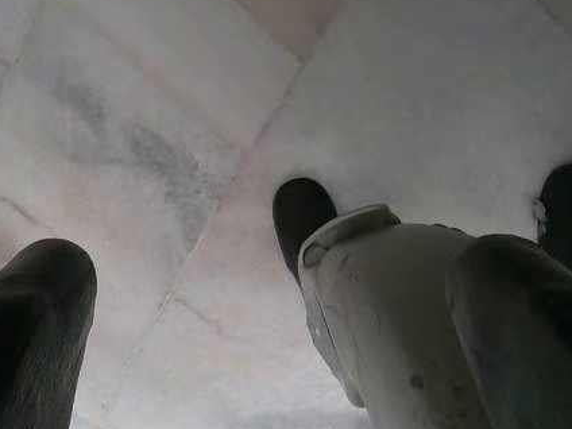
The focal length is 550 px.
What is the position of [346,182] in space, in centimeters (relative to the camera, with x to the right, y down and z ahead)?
(6.3, -3.3, 60.0)

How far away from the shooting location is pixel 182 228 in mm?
600

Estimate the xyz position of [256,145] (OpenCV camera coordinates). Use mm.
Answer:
(-32, -74, 594)

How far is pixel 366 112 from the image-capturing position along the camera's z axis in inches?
23.41

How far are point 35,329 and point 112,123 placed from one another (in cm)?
55.4

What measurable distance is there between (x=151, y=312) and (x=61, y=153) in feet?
0.67

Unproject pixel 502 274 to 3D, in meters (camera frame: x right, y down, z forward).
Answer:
(0.034, 0.010, 0.089)

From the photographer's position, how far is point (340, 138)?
596 mm

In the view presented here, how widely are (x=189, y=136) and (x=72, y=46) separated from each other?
15.9cm

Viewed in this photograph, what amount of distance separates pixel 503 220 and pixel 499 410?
1.822 ft

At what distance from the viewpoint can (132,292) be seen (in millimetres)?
605

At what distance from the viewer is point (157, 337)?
0.61m

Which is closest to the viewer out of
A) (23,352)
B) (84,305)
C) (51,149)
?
(23,352)

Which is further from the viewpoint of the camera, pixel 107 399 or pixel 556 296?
pixel 107 399

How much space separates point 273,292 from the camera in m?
0.61

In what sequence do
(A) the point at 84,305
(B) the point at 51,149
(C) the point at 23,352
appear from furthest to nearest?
(B) the point at 51,149 > (A) the point at 84,305 > (C) the point at 23,352

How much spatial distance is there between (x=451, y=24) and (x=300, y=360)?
393 mm

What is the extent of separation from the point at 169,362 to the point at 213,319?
0.240ft

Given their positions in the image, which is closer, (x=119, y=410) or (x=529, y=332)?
(x=529, y=332)

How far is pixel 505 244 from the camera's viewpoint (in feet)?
0.32

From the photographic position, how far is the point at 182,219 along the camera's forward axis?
59.9 cm

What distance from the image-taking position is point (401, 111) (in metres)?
0.60

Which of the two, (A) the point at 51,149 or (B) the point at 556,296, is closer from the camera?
(B) the point at 556,296
